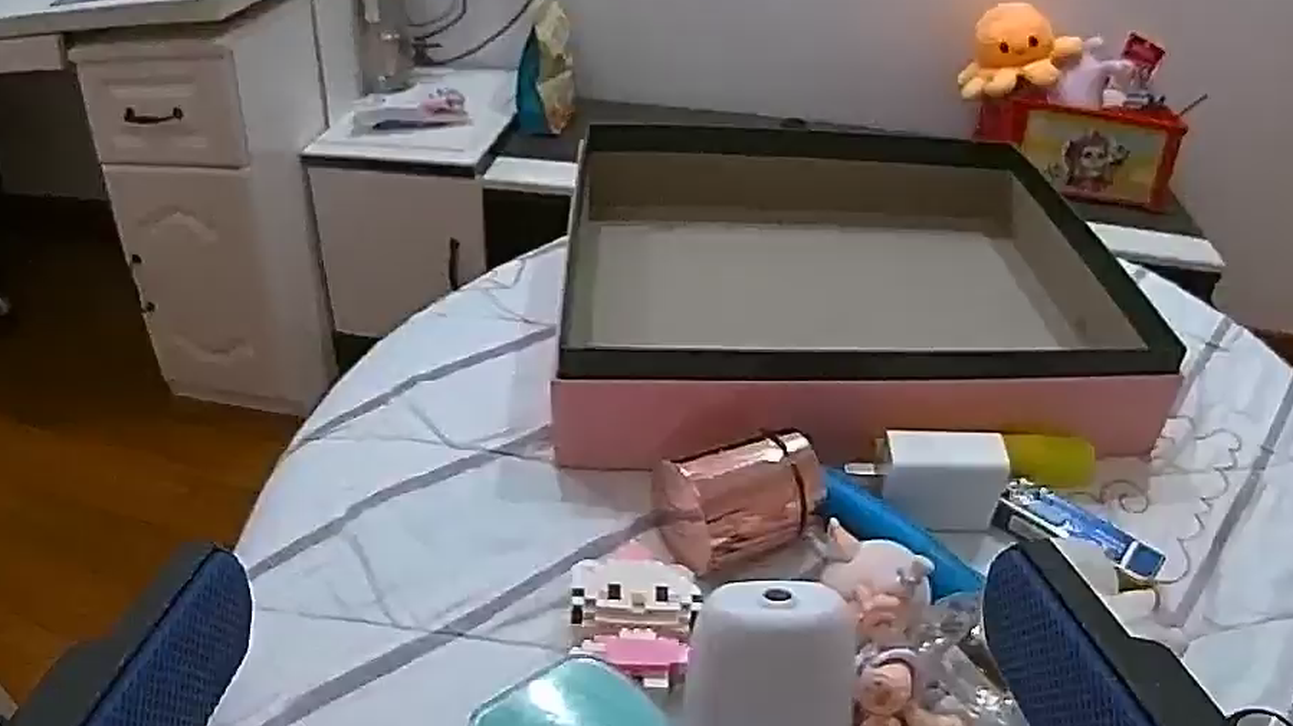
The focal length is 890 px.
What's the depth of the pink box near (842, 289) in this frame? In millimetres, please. approximately 477 mm
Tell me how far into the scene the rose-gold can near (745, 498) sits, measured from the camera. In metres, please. approximately 0.304 m
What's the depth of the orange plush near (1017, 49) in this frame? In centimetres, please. approximately 124.3 cm
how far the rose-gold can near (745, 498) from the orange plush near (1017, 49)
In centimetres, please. approximately 119.6 cm
